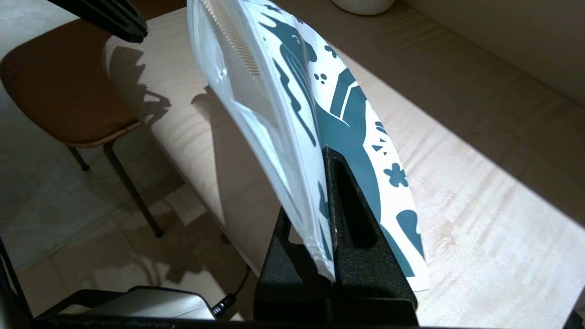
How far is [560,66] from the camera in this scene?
0.313m

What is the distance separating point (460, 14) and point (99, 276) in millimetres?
1137

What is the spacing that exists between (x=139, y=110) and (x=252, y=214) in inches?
6.69

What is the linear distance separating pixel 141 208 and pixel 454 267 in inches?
34.42

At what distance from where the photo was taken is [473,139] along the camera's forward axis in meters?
0.280

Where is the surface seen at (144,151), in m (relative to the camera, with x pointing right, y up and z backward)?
(-0.616, 0.047, -1.208)

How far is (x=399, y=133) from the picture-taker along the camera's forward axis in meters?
0.278

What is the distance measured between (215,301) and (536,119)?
2.995ft

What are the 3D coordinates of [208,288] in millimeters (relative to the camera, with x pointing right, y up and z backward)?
(-271, -398, -929)

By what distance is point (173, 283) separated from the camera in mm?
930

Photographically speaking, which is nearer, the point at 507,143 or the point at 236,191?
the point at 236,191

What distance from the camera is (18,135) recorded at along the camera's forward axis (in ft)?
4.002

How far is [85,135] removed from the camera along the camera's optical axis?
2.078 ft

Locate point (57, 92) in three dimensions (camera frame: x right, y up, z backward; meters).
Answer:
(-0.562, 0.168, -0.695)

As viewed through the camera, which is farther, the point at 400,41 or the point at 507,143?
the point at 400,41

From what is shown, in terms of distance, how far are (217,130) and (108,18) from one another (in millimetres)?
112

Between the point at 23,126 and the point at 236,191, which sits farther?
the point at 23,126

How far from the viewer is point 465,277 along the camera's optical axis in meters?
0.208

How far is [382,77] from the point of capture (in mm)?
320

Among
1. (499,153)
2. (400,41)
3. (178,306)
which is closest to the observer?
(499,153)

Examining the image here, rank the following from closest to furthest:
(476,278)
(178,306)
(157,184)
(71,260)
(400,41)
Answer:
1. (476,278)
2. (400,41)
3. (178,306)
4. (71,260)
5. (157,184)

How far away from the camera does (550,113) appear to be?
1.009ft

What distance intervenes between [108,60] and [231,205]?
0.238m
